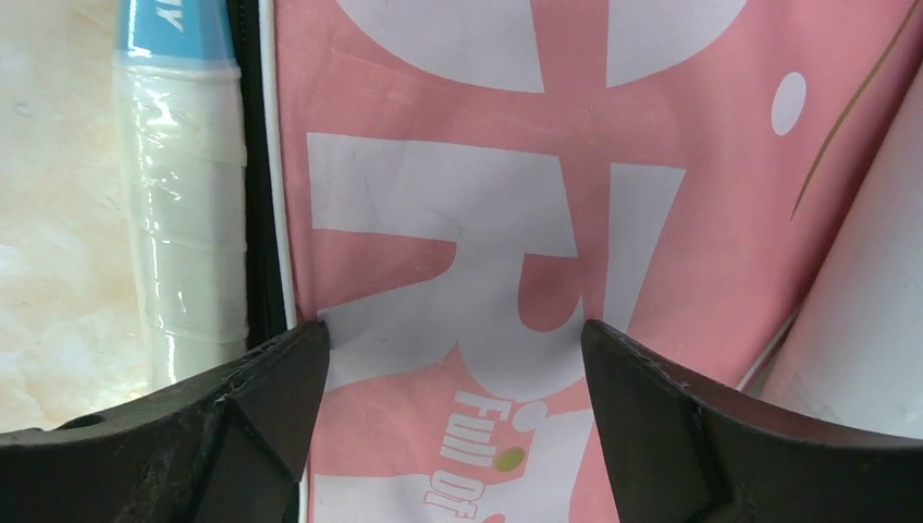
Q: Is the white tube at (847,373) closer to the left or right edge of the photo?
A: Right.
Q: Gripper's leading side when heading for the white tube, camera view: right or left?
A: Right.
